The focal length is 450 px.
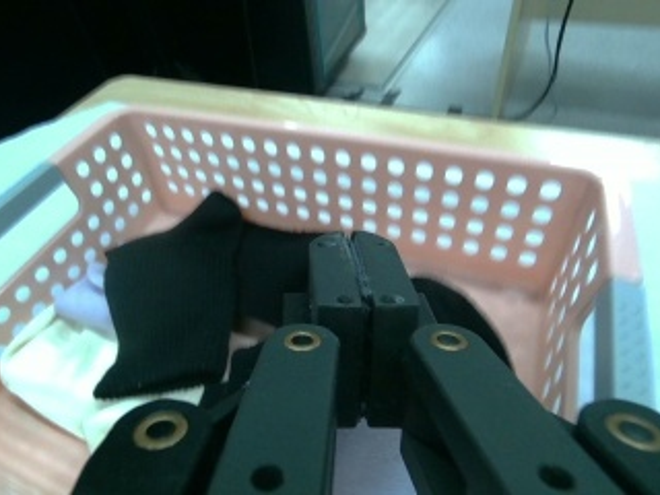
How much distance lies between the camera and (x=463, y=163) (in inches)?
8.71

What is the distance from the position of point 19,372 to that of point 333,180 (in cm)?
19.8

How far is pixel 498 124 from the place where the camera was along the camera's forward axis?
387 mm

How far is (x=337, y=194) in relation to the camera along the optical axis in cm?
26.3

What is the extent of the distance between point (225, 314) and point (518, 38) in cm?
138.6

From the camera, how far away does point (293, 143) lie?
0.822 feet

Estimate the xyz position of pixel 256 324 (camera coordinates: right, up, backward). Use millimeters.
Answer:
(-41, -43, -250)

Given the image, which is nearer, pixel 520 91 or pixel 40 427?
pixel 40 427

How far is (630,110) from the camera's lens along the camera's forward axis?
1470 millimetres

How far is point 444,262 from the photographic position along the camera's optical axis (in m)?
0.266

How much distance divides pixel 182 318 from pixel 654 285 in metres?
0.258

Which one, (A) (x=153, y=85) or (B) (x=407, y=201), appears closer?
(B) (x=407, y=201)

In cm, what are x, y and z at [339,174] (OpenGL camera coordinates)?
(0.5, 4.1, -25.3)

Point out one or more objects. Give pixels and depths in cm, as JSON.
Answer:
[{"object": "cream cloth", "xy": [50, 361], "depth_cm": 23.8}, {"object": "basket", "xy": [392, 186], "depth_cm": 24.7}, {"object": "black sock", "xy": [170, 300], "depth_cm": 23.9}]

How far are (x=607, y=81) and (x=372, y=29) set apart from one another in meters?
0.996

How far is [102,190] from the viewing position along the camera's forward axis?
281 millimetres

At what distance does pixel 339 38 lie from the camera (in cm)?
167.7

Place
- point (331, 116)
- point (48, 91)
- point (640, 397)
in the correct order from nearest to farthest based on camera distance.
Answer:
point (640, 397) < point (331, 116) < point (48, 91)
